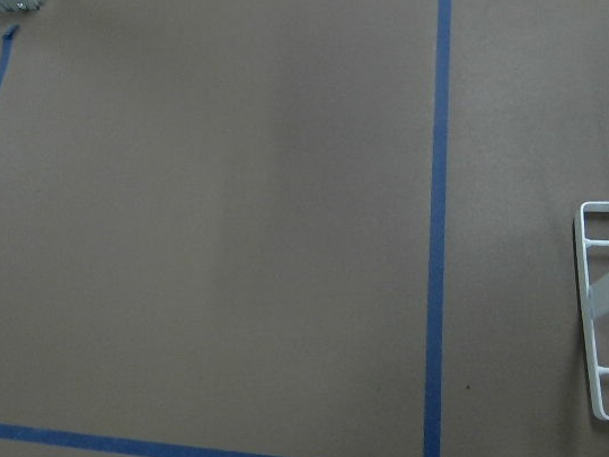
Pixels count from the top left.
Of the spot at x=421, y=75 and the spot at x=56, y=15, which lies nearer to the camera?
1. the spot at x=421, y=75 2. the spot at x=56, y=15
1
What's the depth of the spot at x=203, y=133 in this frame?
1. 42.2 cm 2. 19.8 cm
1
The spot at x=31, y=450 is how far from the spot at x=553, y=367?
1. 21.7 cm 2. 35.3 cm
2
From where this photo was taken, how far away is the spot at x=553, y=367?
1. 31.2 cm 2. 21.4 cm
1
Say whether the spot at x=201, y=291 sits closer to the lens than the spot at x=328, y=436 does.
1. No 2. Yes
1
What's the camera depth reading for the spot at x=31, y=450?
1. 36.2 cm 2. 60.4 cm
1
